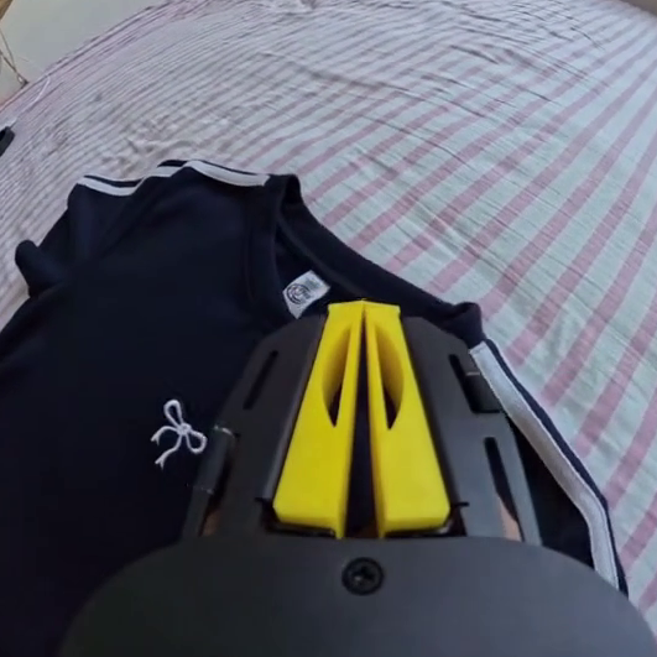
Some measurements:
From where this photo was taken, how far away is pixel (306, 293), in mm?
308
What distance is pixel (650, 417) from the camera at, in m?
0.204
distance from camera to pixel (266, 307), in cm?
30.2
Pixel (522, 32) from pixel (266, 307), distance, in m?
0.800
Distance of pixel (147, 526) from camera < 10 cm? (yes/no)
No
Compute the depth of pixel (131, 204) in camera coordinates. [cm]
41.0
